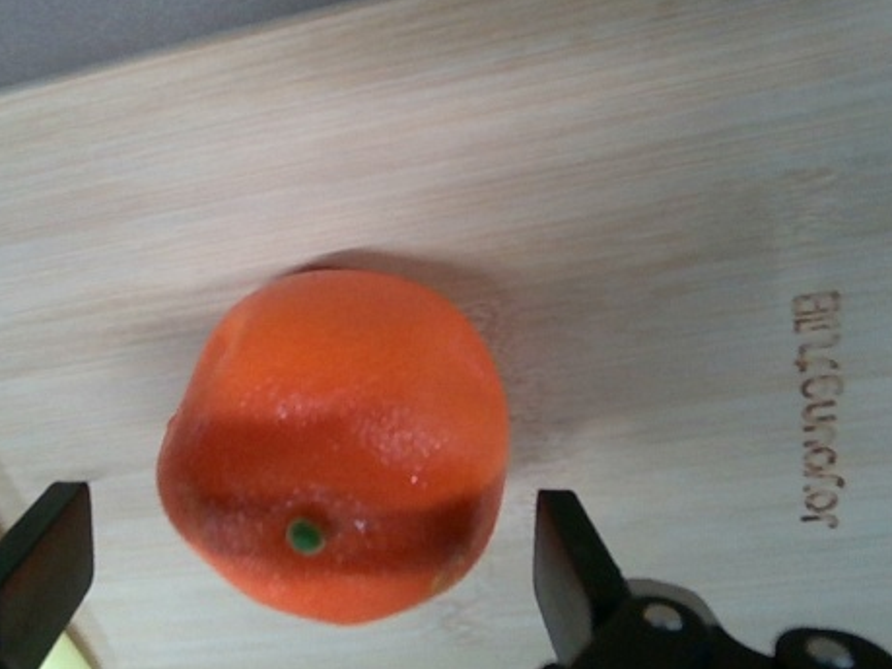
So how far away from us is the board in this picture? 6.6 in, roughly.
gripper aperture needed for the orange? Probably around 2.7 in.
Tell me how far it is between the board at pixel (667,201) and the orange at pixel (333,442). Approximately 3.6 in.
